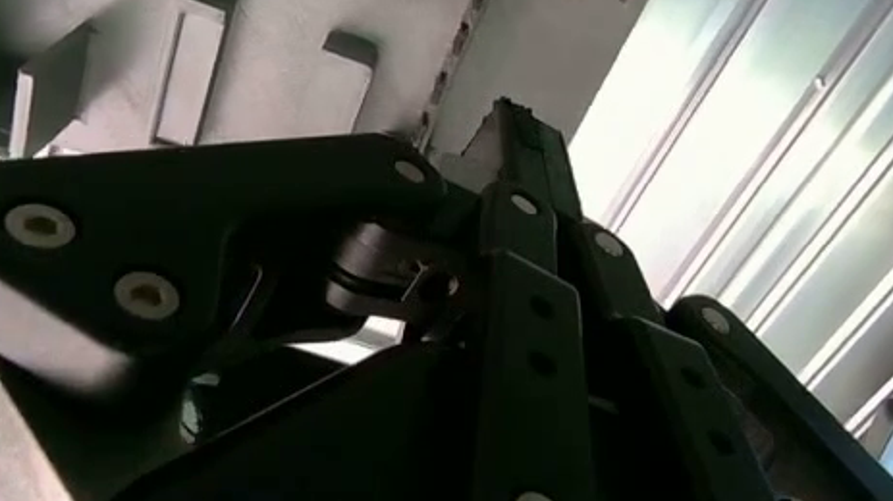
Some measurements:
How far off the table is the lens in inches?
Approximately 9.5 inches
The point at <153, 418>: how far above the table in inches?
Approximately 7.3 inches
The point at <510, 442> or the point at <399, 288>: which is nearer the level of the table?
The point at <399, 288>
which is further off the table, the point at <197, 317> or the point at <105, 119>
The point at <197, 317>
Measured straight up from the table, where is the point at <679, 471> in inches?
Approximately 7.4 inches
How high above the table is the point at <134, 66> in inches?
Approximately 0.0 inches
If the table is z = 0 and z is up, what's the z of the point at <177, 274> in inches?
Approximately 6.9 inches
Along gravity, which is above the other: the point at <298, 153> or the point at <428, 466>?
The point at <428, 466>
